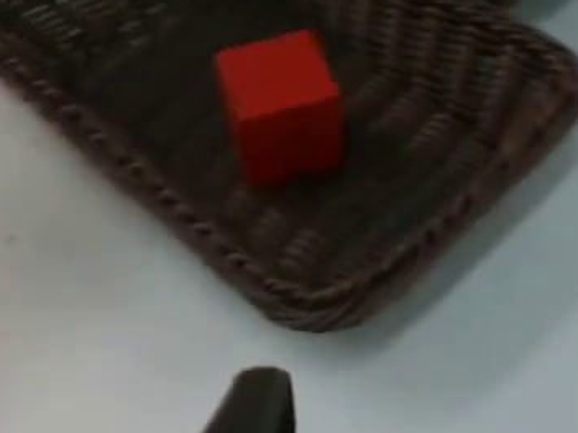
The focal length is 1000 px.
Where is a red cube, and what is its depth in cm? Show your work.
Position in the image: (281, 92)
Edge pixels: (268, 40), (301, 174)
Apparent span = √((301 - 268)² + (174 - 40)²) = 138 px
Actual span ≈ 6.7 cm
Distance = focal length × actual span / apparent span = 1000 × 6.7 / 138 = 48.6 cm
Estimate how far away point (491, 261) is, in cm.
46.8
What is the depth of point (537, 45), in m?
0.468
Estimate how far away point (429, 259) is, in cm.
40.9
